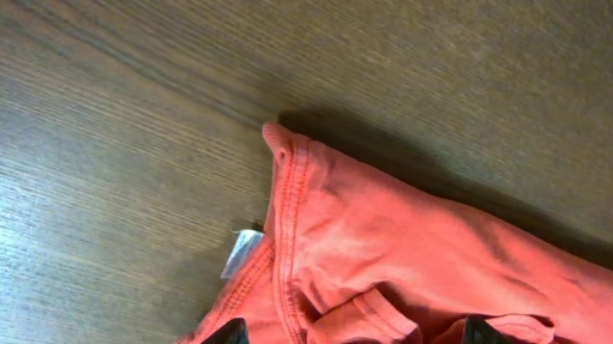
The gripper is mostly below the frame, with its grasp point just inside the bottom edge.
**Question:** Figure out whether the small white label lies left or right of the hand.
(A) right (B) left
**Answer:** B

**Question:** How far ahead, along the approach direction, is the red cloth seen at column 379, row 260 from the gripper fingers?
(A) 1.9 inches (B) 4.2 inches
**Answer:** B

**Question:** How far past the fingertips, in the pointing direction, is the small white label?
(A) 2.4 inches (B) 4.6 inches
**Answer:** B

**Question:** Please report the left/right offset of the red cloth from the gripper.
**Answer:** 0.5 inches to the right

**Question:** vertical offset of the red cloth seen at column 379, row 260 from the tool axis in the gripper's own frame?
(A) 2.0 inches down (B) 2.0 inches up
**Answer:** A

